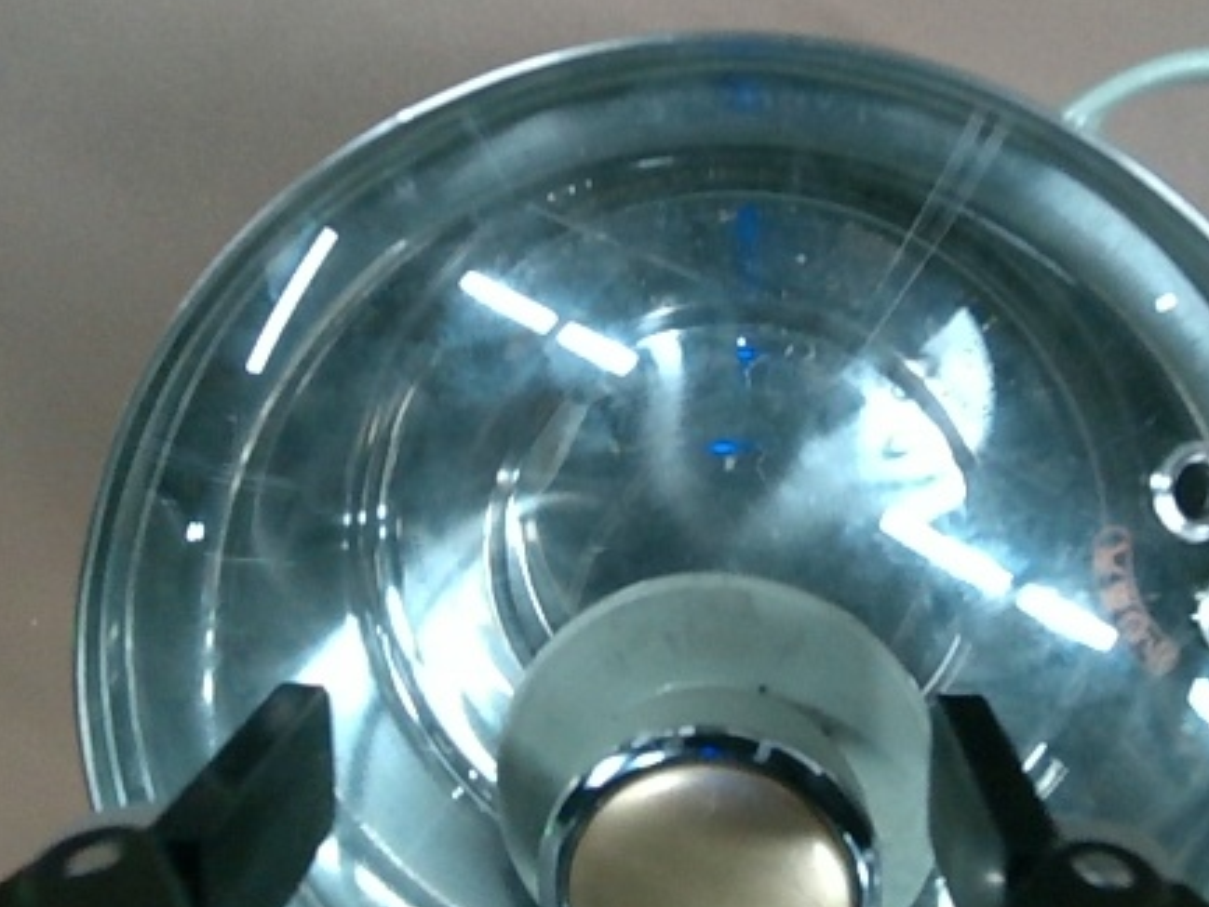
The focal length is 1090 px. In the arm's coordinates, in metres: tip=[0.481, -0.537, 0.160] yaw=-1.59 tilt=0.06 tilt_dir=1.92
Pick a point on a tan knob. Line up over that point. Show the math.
Tan knob: at (716, 869)
Where the gripper would land: (633, 755)
Error right in the image ≈ 0.013 m
Error up in the image ≈ -0.005 m
Image right, in the arm's axes = (cos(yaw), sin(yaw)) = (cos(-1.59), sin(-1.59)) = (-0.019, -1.000)
Image up, in the arm's axes = (-sin(yaw), cos(yaw)) = (1.000, -0.019)
Move = error right × image right + error up × image up = 0.013 × (-0.019, -1.000) + (-0.005) × (1.000, -0.019) = (-0.005, -0.013) m
Goal = tip + move = (0.481, -0.537) + (-0.005, -0.013) = (0.476, -0.550) m
Length of the move = √((-0.005)² + (-0.013)²) = 0.014 m
Lined up before the move (within 0.02 m)? 0.014 < 0.02, so yes
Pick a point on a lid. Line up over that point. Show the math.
Lid: at (721, 420)
Where the gripper would land: (633, 755)
Error right in the image ≈ 0.009 m
Error up in the image ≈ 0.031 m
Image right, in the arm's axes = (cos(yaw), sin(yaw)) = (cos(-1.59), sin(-1.59)) = (-0.019, -1.000)
Image up, in the arm's axes = (-sin(yaw), cos(yaw)) = (1.000, -0.019)
Move = error right × image right + error up × image up = 0.009 × (-0.019, -1.000) + 0.031 × (1.000, -0.019) = (0.031, -0.010) m
Goal = tip + move = (0.481, -0.537) + (0.031, -0.010) = (0.512, -0.547) m
Length of the move = √(0.031² + (-0.010)²) = 0.033 m
Lined up before the move (within 0.02 m)? 0.033 ≥ 0.02, so no
